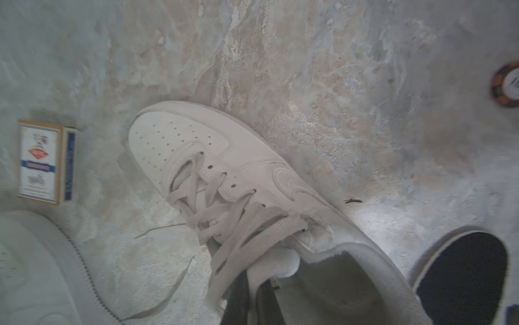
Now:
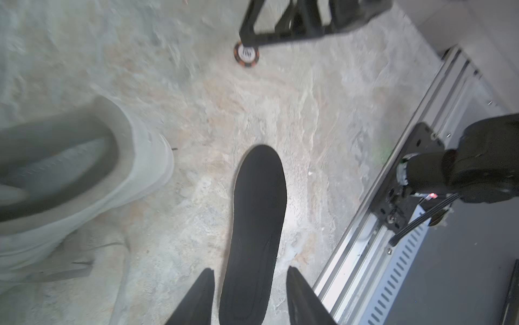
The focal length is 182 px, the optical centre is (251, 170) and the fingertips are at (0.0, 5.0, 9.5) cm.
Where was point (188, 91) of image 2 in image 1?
[399, 130]
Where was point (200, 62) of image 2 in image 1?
[432, 89]
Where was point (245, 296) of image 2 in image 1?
out of view
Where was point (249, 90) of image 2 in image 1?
[495, 143]
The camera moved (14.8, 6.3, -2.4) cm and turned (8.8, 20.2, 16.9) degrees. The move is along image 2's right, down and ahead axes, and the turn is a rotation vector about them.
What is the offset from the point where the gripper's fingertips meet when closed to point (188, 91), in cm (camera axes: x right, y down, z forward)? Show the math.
Match in image 1: (399, 130)
Lens distortion: small
Without the rotation = (399, 130) rotated by (-8.8, -20.2, -16.9) degrees = (301, 138)
Parallax in x = 301 − 188 = 113 px
Pixels from centre = 301 − 251 = 50 px
Depth = (focal length × move right − pixels from centre × move ahead) / parallax = (182 × 14.8 − 50 × (-2.4)) / 113 = (2693.6 − (-120)) / 113 = 2813.6 / 113 = 24.9 cm
Right of the camera ≈ -8.7 cm
Down from the camera ≈ -10.2 cm
Offset = (right, down, depth) − fingertips = (-8.7, -10.2, 24.9) − (0.0, 5.0, 9.5) = (-8.7, -15.2, 15.4) cm
If I closed now, would that point be between the fingertips? no
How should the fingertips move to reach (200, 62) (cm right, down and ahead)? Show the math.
Match in image 1: (432, 89)
Lens distortion: small
Without the rotation = (432, 89) rotated by (-8.8, -20.2, -16.9) degrees = (311, 105)
Parallax in x = 311 − 200 = 111 px
Pixels from centre = 311 − 251 = 60 px
Depth = (focal length × move right − pixels from centre × move ahead) / parallax = (182 × 14.8 − 60 × (-2.4)) / 111 = (2693.6 − (-144)) / 111 = 2837.6 / 111 = 25.6 cm
Right of the camera ≈ -7.2 cm
Down from the camera ≈ -14.4 cm
Offset = (right, down, depth) − fingertips = (-7.2, -14.4, 25.6) − (0.0, 5.0, 9.5) = (-7.2, -19.4, 16.1) cm
If I closed now, would that point be between the fingertips? no
